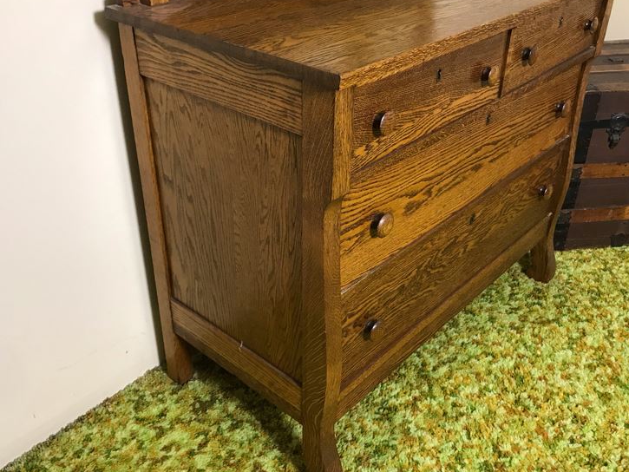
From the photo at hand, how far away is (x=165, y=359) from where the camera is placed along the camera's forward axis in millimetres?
1736

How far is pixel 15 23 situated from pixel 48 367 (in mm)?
750

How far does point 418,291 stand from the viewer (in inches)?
56.8

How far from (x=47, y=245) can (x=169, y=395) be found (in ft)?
1.69

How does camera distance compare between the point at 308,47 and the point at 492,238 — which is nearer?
the point at 308,47

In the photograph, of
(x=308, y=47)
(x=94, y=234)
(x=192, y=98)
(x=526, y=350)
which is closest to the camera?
(x=308, y=47)

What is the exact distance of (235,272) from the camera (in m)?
1.34

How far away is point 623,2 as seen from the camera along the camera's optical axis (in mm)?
2581

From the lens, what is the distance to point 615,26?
8.67 ft

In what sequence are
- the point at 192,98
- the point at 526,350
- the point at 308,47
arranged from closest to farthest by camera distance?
the point at 308,47 < the point at 192,98 < the point at 526,350

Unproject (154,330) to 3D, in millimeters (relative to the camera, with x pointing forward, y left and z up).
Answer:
(1686, 420, -247)

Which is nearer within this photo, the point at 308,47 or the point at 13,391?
the point at 308,47

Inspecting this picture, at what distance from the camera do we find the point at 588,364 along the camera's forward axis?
1.75 m

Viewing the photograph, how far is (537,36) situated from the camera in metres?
1.39

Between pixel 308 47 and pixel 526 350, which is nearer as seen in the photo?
pixel 308 47

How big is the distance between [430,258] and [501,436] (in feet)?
1.58

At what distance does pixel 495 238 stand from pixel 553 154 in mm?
328

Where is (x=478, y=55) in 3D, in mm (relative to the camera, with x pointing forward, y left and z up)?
(1242, -322, 355)

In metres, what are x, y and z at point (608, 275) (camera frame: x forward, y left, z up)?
(2.10, -0.97, -0.13)

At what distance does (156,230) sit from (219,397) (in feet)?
1.55

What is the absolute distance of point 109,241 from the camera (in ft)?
4.85

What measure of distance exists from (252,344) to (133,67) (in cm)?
63

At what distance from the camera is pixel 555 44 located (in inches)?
58.9
